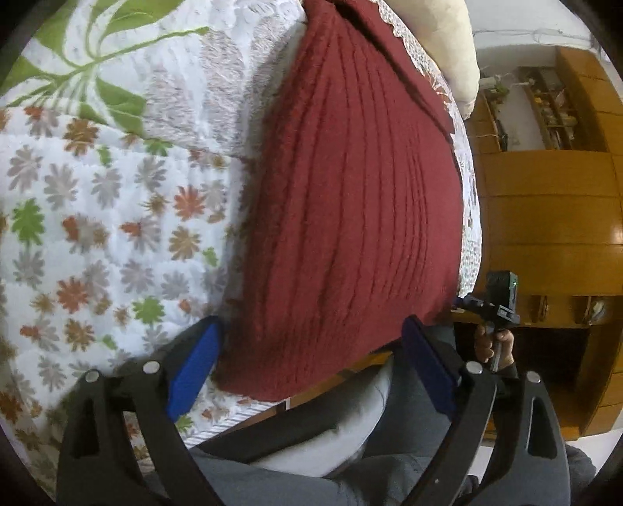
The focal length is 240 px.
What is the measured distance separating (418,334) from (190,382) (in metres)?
0.10

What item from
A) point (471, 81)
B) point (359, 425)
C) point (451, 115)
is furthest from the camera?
point (471, 81)

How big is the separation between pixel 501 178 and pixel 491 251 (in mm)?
594

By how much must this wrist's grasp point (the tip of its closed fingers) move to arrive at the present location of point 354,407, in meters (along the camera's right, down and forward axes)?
(0.062, 0.189, 0.163)

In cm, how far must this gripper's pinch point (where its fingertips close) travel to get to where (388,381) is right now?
32.8

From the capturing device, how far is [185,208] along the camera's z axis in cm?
10.1

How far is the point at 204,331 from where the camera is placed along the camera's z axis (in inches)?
3.85

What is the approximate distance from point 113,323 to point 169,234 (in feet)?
0.17

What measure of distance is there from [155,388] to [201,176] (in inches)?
3.81

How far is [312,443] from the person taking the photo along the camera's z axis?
0.720 ft

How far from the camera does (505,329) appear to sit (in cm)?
39.4

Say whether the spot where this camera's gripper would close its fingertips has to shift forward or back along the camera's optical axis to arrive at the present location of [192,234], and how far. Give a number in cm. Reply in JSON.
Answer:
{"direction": "back", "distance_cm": 2.5}

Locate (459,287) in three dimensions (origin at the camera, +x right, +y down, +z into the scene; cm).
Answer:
(32.8, 7.4, 45.4)

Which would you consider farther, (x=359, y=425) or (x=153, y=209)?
(x=359, y=425)

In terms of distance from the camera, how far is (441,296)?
358 mm

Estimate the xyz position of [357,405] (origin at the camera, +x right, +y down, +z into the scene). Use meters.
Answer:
(0.067, 0.224, 0.297)

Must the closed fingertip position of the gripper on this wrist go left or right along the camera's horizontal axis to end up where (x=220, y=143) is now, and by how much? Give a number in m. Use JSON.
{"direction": "left", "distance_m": 0.048}

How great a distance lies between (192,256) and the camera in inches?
4.19

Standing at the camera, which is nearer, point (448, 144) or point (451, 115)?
point (448, 144)

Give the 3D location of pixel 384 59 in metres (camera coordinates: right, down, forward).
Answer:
(0.090, -0.244, 0.213)

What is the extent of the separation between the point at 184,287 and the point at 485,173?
211.6cm

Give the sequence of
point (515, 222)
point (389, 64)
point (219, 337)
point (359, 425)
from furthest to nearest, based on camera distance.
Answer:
1. point (515, 222)
2. point (359, 425)
3. point (389, 64)
4. point (219, 337)

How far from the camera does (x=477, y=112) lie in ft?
4.72

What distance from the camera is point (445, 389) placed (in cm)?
7.1

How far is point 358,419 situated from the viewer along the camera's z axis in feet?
0.91

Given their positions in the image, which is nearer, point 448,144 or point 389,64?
point 389,64

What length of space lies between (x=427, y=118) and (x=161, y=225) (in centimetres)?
41.4
